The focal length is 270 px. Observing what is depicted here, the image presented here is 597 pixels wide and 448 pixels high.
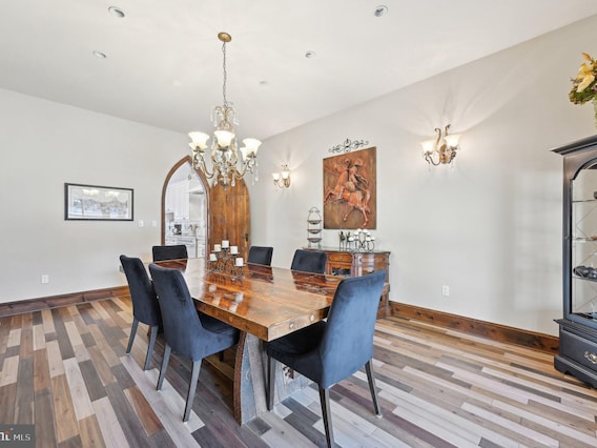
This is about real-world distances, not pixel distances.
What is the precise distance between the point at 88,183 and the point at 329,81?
12.8ft

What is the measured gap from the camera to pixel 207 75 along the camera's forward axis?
3184 mm

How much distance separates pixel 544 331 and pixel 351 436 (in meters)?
2.27

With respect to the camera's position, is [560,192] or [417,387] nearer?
[417,387]

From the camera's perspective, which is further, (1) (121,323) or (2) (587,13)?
(1) (121,323)

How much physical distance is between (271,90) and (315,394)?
135 inches

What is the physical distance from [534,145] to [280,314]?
294 centimetres

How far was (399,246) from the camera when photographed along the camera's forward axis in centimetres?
360

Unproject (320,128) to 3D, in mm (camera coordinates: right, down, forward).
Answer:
(360, -1587, 4563)

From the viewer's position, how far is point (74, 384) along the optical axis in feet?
6.71

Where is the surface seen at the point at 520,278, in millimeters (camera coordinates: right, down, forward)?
(2202, 537, 2705)

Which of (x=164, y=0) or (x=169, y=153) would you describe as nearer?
(x=164, y=0)

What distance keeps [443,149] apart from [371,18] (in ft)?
5.29

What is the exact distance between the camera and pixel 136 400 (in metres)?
1.87

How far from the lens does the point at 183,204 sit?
23.9ft

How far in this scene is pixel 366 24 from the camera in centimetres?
240

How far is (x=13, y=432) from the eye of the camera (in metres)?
1.57

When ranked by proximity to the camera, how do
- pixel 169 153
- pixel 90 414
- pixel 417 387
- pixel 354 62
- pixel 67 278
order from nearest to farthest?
pixel 90 414 < pixel 417 387 < pixel 354 62 < pixel 67 278 < pixel 169 153

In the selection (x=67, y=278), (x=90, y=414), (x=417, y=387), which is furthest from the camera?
(x=67, y=278)

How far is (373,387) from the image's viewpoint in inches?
68.5

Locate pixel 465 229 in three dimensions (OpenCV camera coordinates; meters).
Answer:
(1.87, 0.07, 3.07)

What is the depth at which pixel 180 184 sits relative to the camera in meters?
7.32

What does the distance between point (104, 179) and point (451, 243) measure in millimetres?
5112
